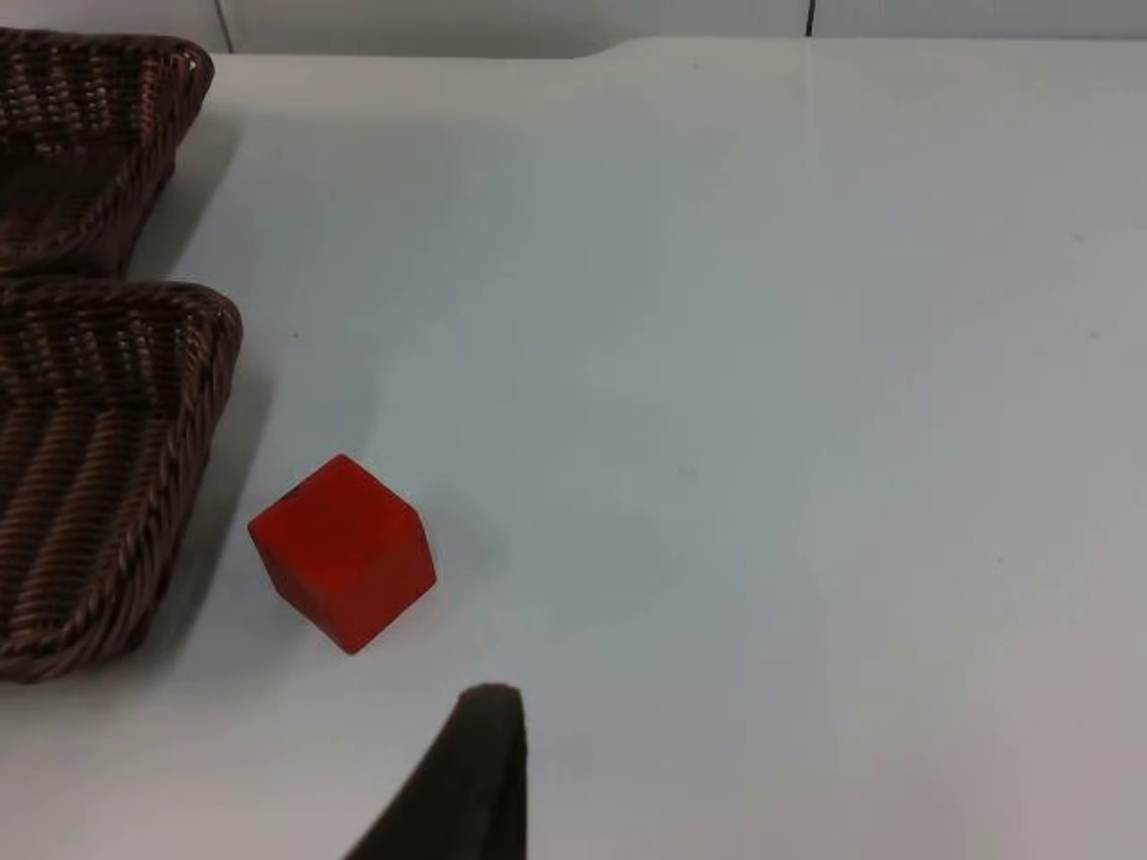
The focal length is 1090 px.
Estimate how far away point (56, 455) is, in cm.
49.7
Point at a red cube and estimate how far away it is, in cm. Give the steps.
Position in the image: (344, 550)
Opposite edges: (292, 490), (400, 612)
Size in the image = √((400 − 292)² + (612 − 490)²) = 163 px
Actual size ≈ 6.6 cm
Distance = focal length × actual size ÷ size in the image = 1090 × 6.6 ÷ 163 = 44.1 cm
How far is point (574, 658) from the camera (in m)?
0.433
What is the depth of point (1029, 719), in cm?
40.9
